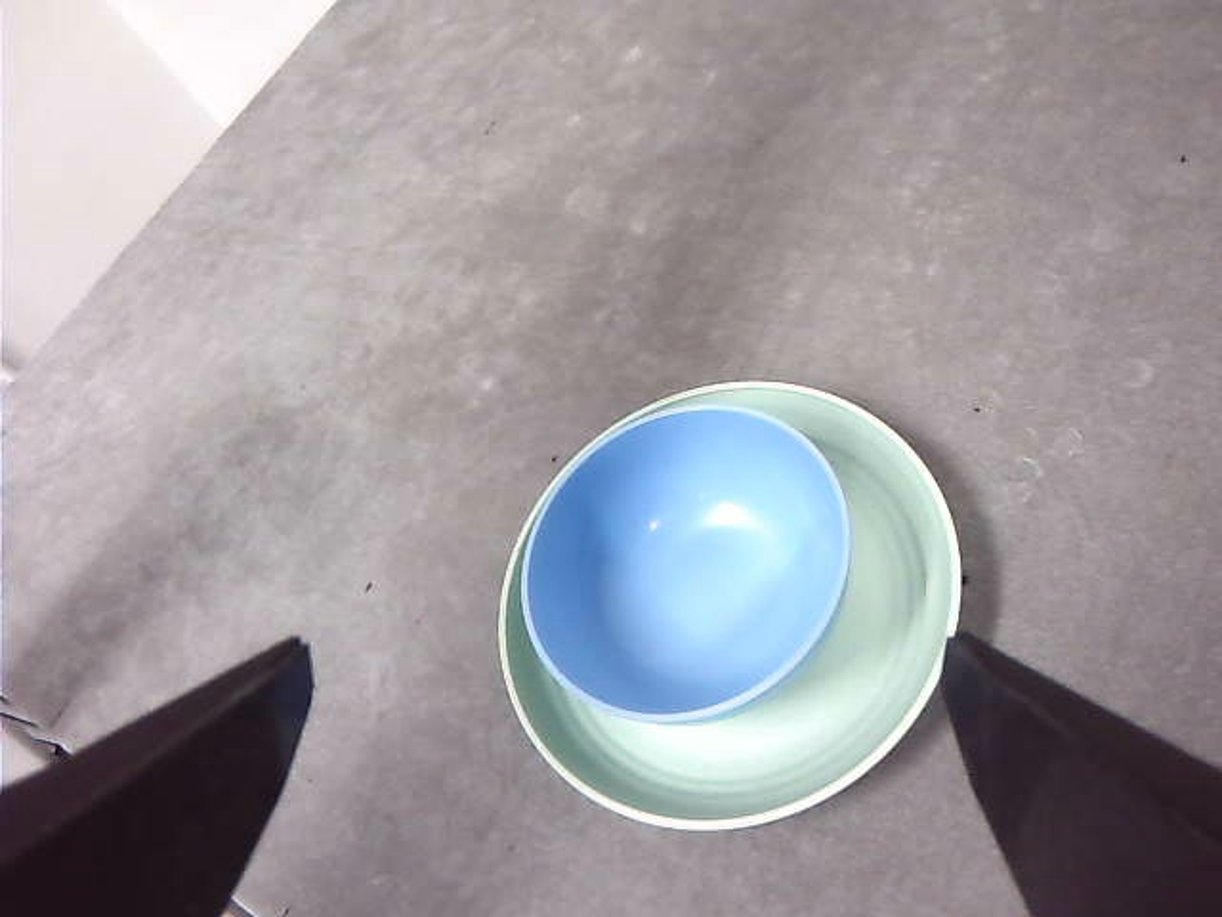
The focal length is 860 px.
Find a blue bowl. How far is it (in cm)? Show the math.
Position in the image: (684, 568)
Endpoints: (686, 409), (686, 719)
Size in pixels = 719 - 409 = 310 px
True size ≈ 13.0 cm
Distance = focal length × true size / size in pixels = 860 × 13.0 / 310 = 36.1 cm
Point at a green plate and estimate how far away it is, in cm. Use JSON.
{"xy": [757, 765], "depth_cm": 34.3}
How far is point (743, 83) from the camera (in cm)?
57.1
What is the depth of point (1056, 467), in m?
0.359
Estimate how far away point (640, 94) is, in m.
0.608
